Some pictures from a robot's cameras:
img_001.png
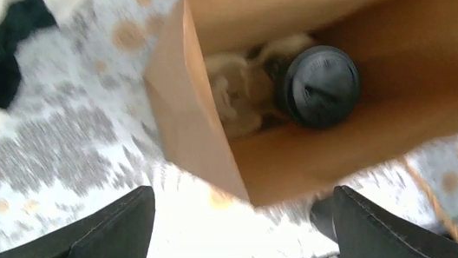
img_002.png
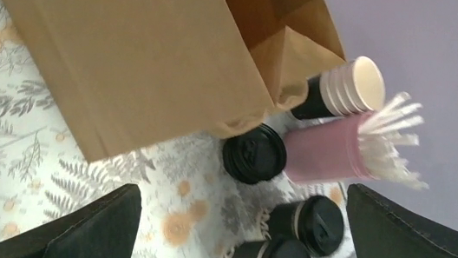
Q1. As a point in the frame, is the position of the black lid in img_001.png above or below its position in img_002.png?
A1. Above.

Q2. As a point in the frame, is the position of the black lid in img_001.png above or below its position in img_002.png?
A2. Above.

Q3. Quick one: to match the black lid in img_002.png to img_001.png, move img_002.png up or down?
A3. Up.

